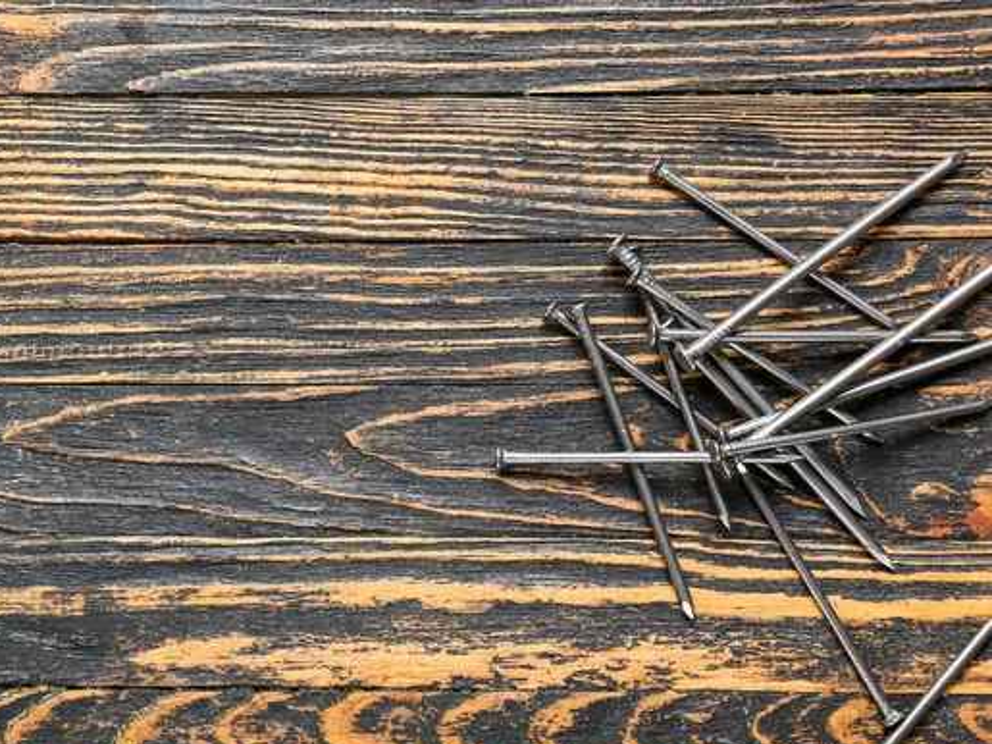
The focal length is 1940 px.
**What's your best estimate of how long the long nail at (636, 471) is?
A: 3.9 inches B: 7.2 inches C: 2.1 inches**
A: 3.9 inches

